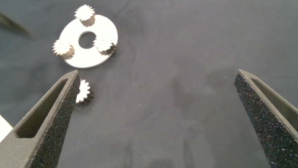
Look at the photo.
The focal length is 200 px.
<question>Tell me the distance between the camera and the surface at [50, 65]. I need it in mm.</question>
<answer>458 mm</answer>
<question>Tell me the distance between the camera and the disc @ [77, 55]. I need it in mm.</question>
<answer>453 mm</answer>
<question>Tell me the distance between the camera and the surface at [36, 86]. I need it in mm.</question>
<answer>443 mm</answer>
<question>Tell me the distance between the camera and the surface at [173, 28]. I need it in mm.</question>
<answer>469 mm</answer>
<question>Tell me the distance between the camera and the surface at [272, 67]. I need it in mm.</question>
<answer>427 mm</answer>
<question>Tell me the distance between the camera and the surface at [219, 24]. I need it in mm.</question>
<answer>466 mm</answer>
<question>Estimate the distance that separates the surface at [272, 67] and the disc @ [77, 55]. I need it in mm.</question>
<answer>419 mm</answer>
